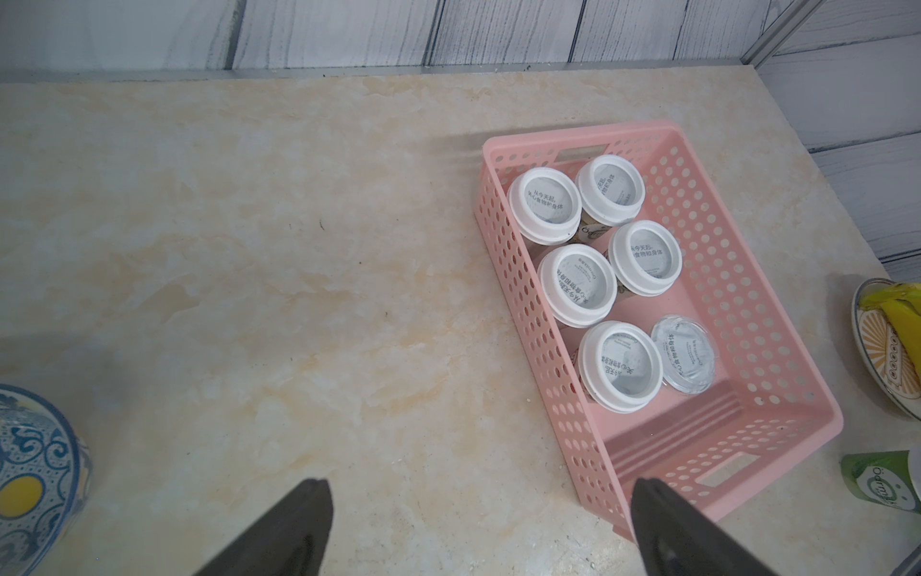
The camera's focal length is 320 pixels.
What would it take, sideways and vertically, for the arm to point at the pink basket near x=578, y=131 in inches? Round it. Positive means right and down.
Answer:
+4, -3
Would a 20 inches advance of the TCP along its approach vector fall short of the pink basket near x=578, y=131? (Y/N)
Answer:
N
